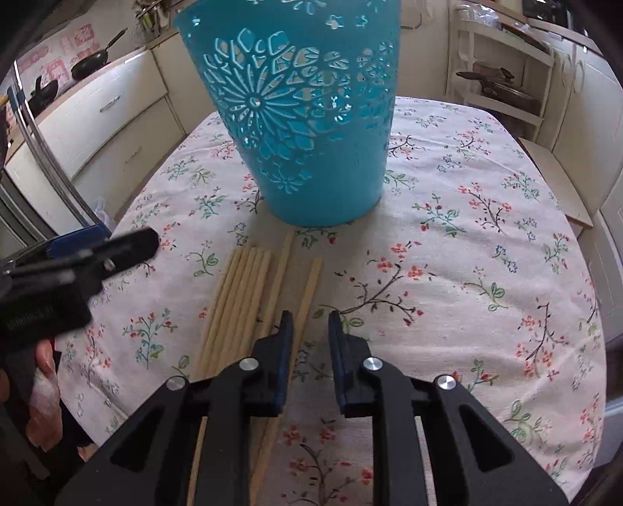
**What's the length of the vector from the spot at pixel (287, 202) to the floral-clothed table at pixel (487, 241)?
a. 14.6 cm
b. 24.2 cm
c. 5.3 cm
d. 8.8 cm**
a

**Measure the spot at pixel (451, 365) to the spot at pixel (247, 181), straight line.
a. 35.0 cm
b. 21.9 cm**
b

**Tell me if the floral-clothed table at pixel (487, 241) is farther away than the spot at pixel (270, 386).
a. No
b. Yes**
b

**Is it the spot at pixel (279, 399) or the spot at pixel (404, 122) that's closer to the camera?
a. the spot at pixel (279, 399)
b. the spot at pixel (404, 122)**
a

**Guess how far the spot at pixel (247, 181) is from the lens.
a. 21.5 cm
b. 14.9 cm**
a

